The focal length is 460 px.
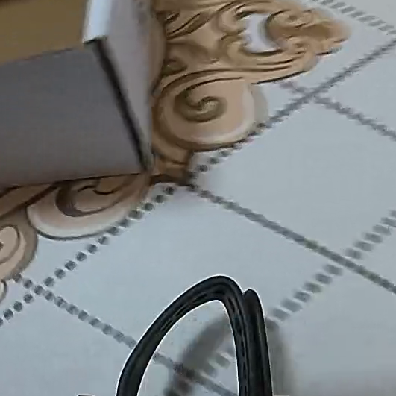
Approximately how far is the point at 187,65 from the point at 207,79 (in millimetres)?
11

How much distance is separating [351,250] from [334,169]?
31 millimetres

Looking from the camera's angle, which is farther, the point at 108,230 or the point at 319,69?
the point at 319,69

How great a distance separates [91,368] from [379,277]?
101 millimetres

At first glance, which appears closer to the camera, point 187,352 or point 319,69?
point 187,352

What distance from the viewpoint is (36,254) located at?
0.512 feet

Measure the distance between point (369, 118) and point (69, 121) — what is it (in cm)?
11.1

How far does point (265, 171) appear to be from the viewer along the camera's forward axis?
163mm

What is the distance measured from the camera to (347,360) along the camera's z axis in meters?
0.136

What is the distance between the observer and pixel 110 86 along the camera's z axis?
117 millimetres

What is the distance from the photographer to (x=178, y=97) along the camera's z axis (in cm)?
17.7

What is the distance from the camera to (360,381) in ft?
0.437

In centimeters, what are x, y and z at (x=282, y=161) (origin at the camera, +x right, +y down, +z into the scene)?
(3.0, -1.4, 16.4)

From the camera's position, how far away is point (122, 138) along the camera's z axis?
0.142 metres

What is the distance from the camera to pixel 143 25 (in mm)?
165

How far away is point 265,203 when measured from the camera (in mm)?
158

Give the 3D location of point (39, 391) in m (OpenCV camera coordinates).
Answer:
(-0.053, 0.063, 0.137)

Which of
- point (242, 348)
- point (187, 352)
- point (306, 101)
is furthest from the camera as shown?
point (306, 101)

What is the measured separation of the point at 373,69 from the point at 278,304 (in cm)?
10.7

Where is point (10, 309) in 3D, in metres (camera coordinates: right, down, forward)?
(-0.066, 0.037, 0.149)

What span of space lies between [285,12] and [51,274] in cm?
14.7

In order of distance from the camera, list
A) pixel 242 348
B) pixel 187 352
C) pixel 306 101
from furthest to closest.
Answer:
pixel 306 101, pixel 187 352, pixel 242 348

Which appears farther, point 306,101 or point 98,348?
point 306,101
